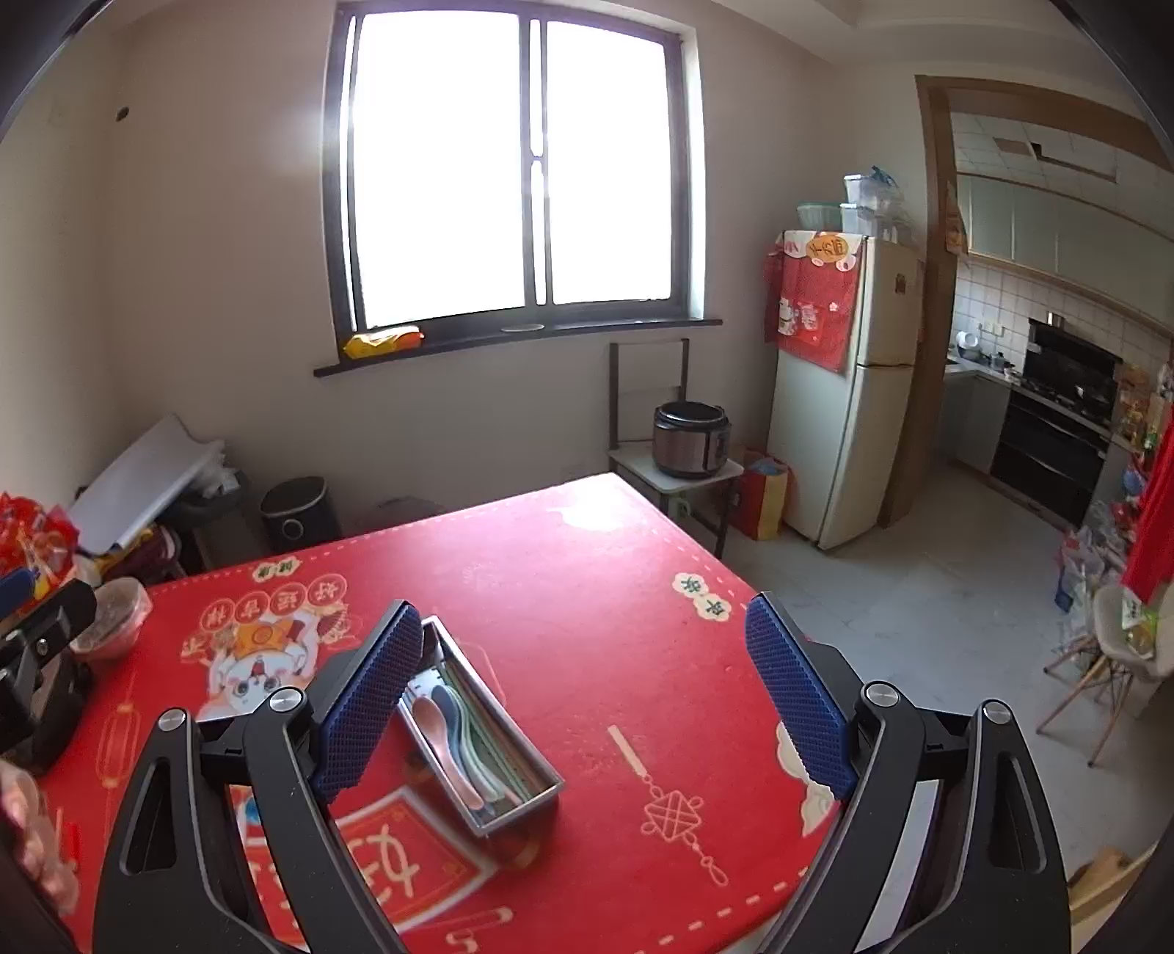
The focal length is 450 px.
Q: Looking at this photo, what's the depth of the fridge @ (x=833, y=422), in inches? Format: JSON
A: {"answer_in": 63.8}
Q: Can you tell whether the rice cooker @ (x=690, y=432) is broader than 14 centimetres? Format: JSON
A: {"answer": true}
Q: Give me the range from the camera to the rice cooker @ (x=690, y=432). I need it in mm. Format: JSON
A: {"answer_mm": 1451}
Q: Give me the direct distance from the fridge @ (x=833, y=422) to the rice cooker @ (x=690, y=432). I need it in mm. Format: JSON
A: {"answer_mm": 693}
